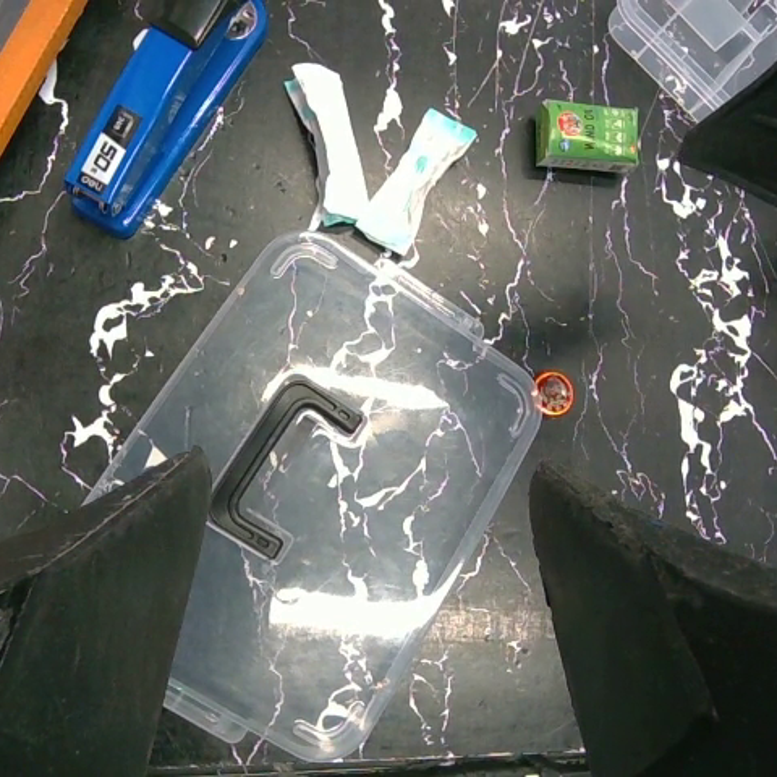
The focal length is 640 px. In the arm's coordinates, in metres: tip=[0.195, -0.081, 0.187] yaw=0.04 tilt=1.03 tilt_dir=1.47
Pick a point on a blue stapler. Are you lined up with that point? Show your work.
Blue stapler: pixel (199, 47)
Where the gripper would land if lowered vertically: (292, 480)
Error right in the image ≈ -0.053 m
Error up in the image ≈ 0.193 m
Image right, in the arm's axes = (cos(yaw), sin(yaw)) = (cos(0.04), sin(0.04)) = (0.999, 0.040)
Image up, in the arm's axes = (-sin(yaw), cos(yaw)) = (-0.040, 0.999)
Move = error right × image right + error up × image up = -0.053 × (0.999, 0.040) + 0.193 × (-0.040, 0.999) = (-0.061, 0.191) m
New position = tip + move = (0.195, -0.081) + (-0.061, 0.191) = (0.134, 0.110) m
Length of the move = √((-0.061)² + 0.191²) = 0.201 m
Lined up (within 0.02 m)? 0.201 ≥ 0.02, so no
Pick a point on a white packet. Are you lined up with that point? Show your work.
White packet: pixel (390, 219)
Where the gripper would land if lowered vertically: (292, 480)
Error right in the image ≈ 0.048 m
Error up in the image ≈ 0.138 m
Image right, in the arm's axes = (cos(yaw), sin(yaw)) = (cos(0.04), sin(0.04)) = (0.999, 0.040)
Image up, in the arm's axes = (-sin(yaw), cos(yaw)) = (-0.040, 0.999)
Move = error right × image right + error up × image up = 0.048 × (0.999, 0.040) + 0.138 × (-0.040, 0.999) = (0.042, 0.140) m
New position = tip + move = (0.195, -0.081) + (0.042, 0.140) = (0.237, 0.059) m
Length of the move = √(0.042² + 0.140²) = 0.146 m
Lined up (within 0.02 m)? 0.146 ≥ 0.02, so no
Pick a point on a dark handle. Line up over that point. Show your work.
Dark handle: pixel (300, 395)
Where the gripper would land if lowered vertically: (292, 480)
Error right in the image ≈ 0.001 m
Error up in the image ≈ 0.039 m
Image right, in the arm's axes = (cos(yaw), sin(yaw)) = (cos(0.04), sin(0.04)) = (0.999, 0.040)
Image up, in the arm's axes = (-sin(yaw), cos(yaw)) = (-0.040, 0.999)
Move = error right × image right + error up × image up = 0.001 × (0.999, 0.040) + 0.039 × (-0.040, 0.999) = (-0.001, 0.039) m
New position = tip + move = (0.195, -0.081) + (-0.001, 0.039) = (0.194, -0.042) m
Length of the move = √((-0.001)² + 0.039²) = 0.039 m
Lined up before the move (within 0.02 m)? 0.039 ≥ 0.02, so no
